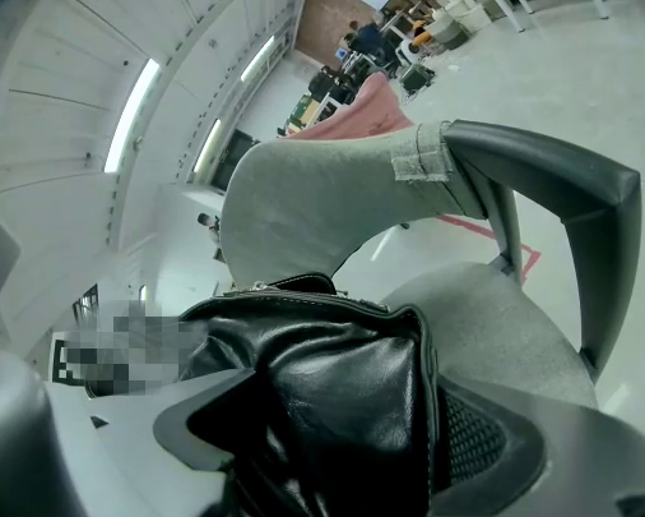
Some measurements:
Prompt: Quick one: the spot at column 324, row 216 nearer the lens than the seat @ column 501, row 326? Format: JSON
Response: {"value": false}

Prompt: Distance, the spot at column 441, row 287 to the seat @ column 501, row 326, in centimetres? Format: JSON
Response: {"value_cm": 10.7}

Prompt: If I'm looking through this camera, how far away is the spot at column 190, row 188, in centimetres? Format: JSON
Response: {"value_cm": 379.2}

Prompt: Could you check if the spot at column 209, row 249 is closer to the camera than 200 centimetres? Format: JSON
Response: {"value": false}

